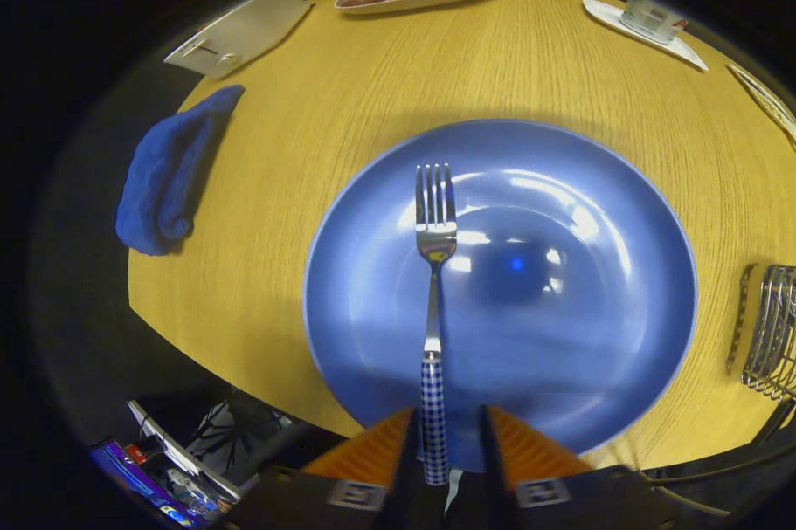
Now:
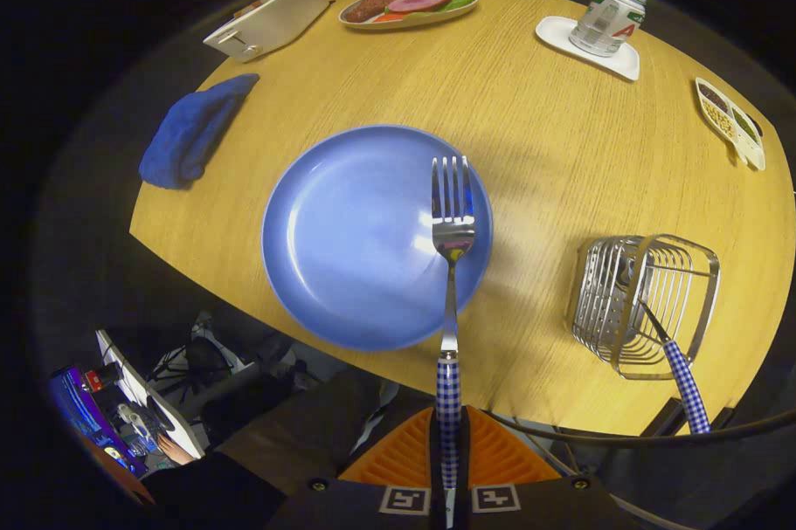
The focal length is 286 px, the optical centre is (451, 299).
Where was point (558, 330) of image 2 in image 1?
[722, 375]
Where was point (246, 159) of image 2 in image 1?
[249, 195]
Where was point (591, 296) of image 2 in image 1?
[759, 334]
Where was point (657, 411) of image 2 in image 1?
[767, 422]
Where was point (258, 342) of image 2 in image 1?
hidden
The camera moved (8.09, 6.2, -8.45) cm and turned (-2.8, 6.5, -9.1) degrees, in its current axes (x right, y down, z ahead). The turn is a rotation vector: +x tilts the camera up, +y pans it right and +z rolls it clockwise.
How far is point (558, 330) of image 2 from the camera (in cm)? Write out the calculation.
In image 1: (722, 375)
Lens distortion: too large to triangulate
Depth ≈ 25.3 cm
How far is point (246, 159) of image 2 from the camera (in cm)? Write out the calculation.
In image 1: (249, 195)
Lens distortion: too large to triangulate
Depth ≈ 22.9 cm
